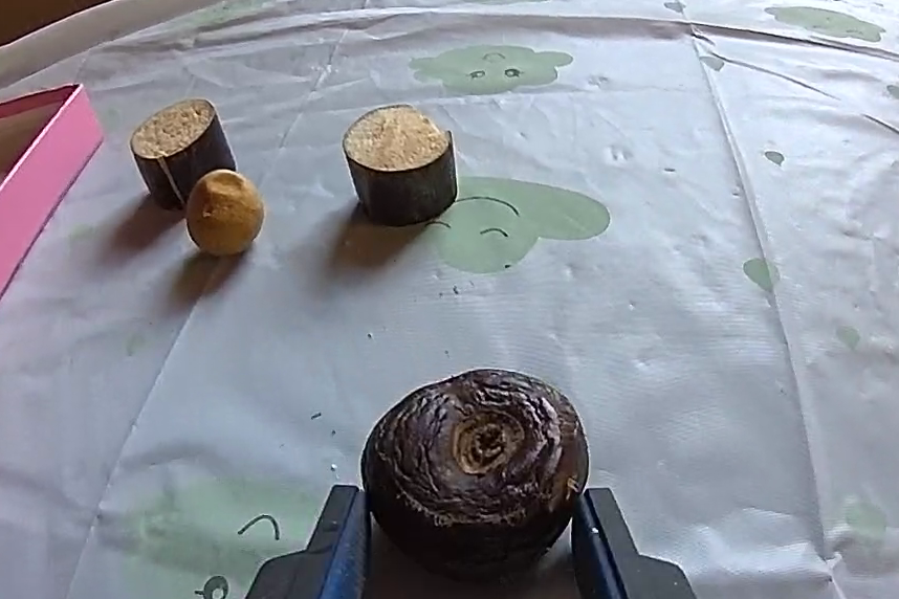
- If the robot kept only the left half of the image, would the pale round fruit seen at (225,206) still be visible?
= yes
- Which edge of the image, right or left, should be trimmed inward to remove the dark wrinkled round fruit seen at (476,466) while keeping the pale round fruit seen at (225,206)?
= right
